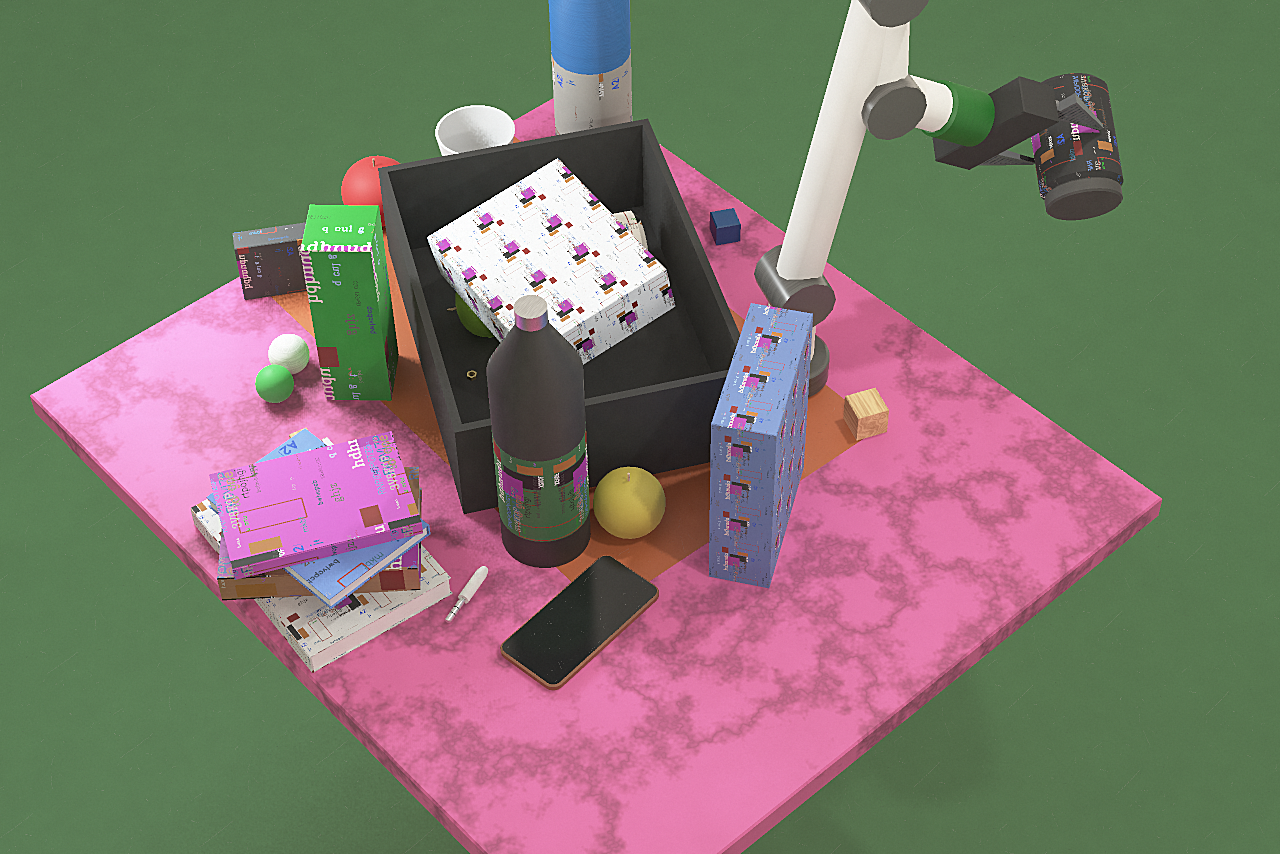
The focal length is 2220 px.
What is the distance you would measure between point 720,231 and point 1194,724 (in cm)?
106.5

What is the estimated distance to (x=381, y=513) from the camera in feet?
6.853

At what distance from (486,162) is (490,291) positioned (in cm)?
22.9

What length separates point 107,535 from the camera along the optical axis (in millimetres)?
3258

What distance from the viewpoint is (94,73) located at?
3.996 meters

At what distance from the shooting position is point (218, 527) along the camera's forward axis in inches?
85.09

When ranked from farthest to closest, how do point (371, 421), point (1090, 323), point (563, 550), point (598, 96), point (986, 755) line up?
point (1090, 323), point (986, 755), point (598, 96), point (371, 421), point (563, 550)

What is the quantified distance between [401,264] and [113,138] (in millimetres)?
1716

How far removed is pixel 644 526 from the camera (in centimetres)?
214.2

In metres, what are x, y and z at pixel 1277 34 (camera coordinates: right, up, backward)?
(1.158, 0.713, -4.028)

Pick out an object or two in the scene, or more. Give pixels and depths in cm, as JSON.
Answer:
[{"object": "block", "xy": [866, 414], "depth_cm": 223.9}, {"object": "cube", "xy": [725, 226], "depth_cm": 244.3}]

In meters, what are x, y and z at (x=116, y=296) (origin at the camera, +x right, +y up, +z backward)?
(-0.851, 0.212, -3.601)

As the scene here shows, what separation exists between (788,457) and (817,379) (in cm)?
21.5

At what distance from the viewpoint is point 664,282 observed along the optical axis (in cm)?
221.4

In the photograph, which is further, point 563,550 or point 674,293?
point 674,293

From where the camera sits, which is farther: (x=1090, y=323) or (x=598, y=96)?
(x=1090, y=323)

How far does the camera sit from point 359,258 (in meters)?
2.158

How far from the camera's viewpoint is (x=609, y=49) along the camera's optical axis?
7.889 ft
